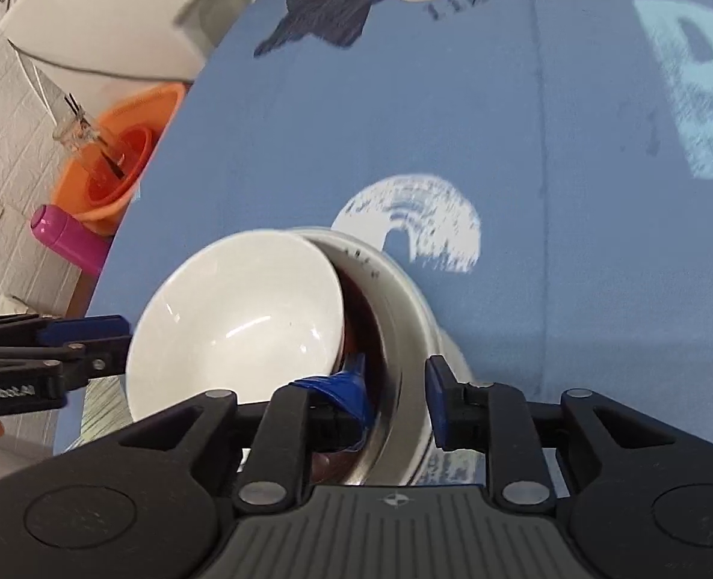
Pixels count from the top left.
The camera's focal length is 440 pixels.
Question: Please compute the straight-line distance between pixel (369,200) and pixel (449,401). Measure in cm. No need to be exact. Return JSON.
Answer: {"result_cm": 22}

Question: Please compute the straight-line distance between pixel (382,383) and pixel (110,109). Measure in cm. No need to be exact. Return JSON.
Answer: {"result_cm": 90}

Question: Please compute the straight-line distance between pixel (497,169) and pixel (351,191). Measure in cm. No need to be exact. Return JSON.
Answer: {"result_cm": 10}

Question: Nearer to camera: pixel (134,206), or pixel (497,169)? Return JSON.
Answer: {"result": "pixel (497,169)"}

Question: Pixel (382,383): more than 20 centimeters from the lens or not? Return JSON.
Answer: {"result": false}

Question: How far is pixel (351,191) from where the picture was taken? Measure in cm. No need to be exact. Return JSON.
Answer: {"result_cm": 31}

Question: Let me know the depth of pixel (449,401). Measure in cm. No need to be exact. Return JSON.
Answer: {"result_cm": 10}

